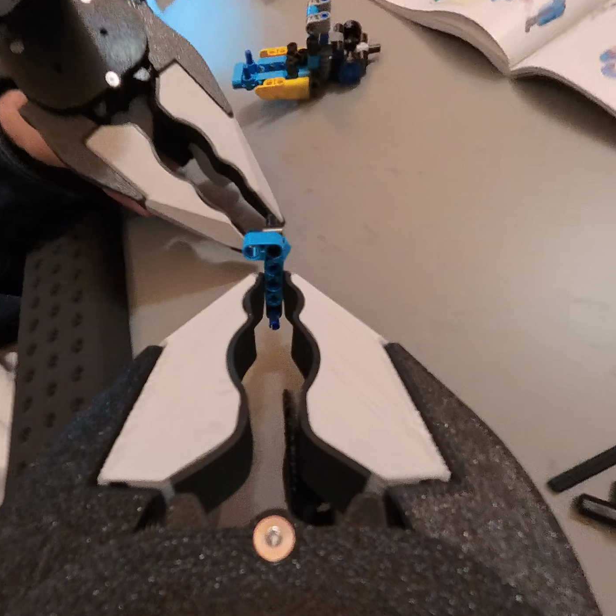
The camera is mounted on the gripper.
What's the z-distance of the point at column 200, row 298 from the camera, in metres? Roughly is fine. about 0.23m
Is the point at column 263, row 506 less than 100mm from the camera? no
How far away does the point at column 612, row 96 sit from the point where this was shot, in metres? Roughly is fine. about 0.17m
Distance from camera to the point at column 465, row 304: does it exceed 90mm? yes
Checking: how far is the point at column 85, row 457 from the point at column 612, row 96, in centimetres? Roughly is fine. about 23cm
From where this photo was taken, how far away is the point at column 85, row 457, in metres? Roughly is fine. about 0.06m
